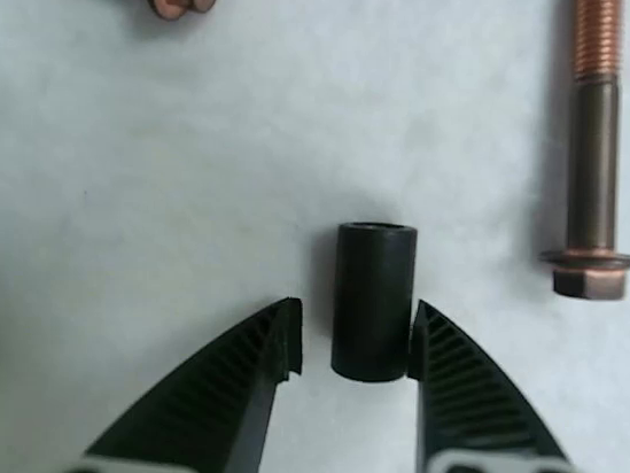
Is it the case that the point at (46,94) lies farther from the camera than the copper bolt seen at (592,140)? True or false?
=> True
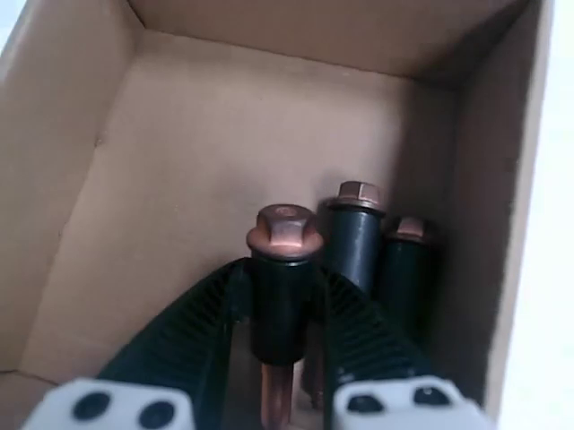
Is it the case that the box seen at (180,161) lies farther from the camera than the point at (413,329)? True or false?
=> True
